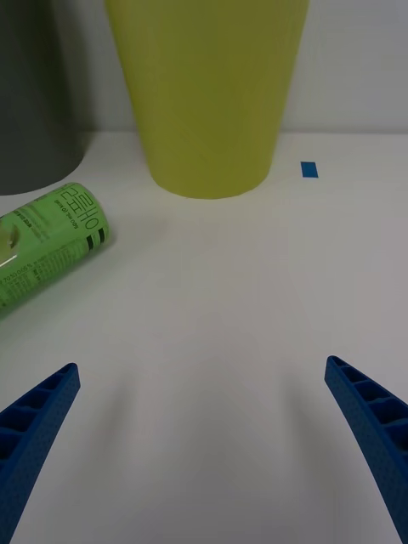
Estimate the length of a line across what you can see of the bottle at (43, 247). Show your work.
True span: about 6.3 cm
Edge pixels: (18, 209), (60, 273)
Span in the image = sqrt((60 - 18)^2 + (273 - 209)^2) = 77 px
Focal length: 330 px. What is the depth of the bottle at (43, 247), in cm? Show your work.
Distance from the camera = focal length * true span / span in the image = 330 * 6.3 / 77 = 27.0 cm
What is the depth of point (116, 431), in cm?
21.6
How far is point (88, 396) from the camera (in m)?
0.23
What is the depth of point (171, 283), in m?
0.30
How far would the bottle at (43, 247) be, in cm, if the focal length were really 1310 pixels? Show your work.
Distance from the camera = focal length * true span / span in the image = 1310 * 6.3 / 77 = 107.2 cm
